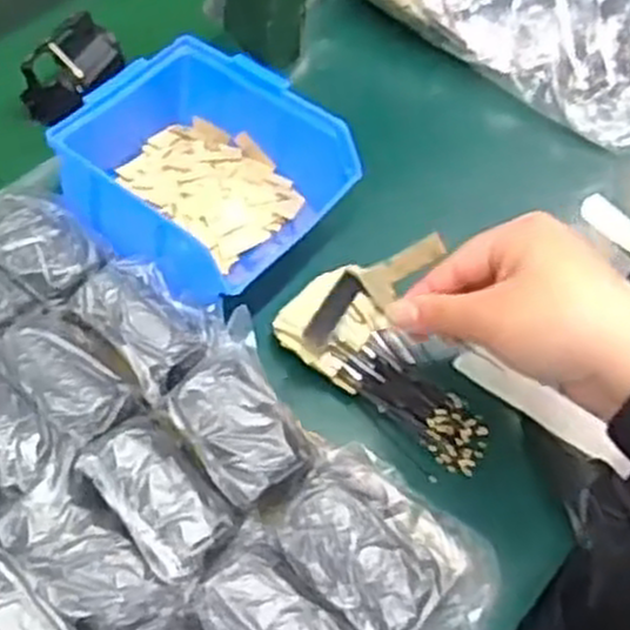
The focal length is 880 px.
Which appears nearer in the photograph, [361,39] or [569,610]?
[569,610]

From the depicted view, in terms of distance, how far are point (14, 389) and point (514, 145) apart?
1.289 ft

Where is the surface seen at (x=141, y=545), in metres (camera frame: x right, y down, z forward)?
(-0.072, 0.096, 0.359)

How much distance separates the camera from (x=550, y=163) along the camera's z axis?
62.3 cm

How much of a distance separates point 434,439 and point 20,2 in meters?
0.780

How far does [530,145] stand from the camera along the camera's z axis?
0.633 meters

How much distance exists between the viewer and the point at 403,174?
0.599 metres

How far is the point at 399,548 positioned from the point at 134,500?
112mm

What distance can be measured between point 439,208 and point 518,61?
133 mm

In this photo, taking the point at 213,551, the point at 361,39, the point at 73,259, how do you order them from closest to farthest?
1. the point at 213,551
2. the point at 73,259
3. the point at 361,39

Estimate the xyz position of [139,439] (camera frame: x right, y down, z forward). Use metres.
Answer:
(-0.079, 0.055, 0.386)

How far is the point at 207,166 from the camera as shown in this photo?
0.535m

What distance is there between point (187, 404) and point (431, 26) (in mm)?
374

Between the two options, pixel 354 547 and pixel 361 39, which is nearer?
pixel 354 547

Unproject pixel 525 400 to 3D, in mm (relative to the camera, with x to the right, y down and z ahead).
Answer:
(106, 44, 487)

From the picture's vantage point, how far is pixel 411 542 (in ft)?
1.259

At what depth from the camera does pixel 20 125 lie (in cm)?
56.3

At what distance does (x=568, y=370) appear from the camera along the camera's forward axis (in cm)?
39.3

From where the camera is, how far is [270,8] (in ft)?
1.861

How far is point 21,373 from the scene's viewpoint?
391 millimetres

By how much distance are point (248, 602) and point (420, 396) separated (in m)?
0.161

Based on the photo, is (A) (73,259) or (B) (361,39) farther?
(B) (361,39)

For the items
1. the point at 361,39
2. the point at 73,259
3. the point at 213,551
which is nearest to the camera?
the point at 213,551
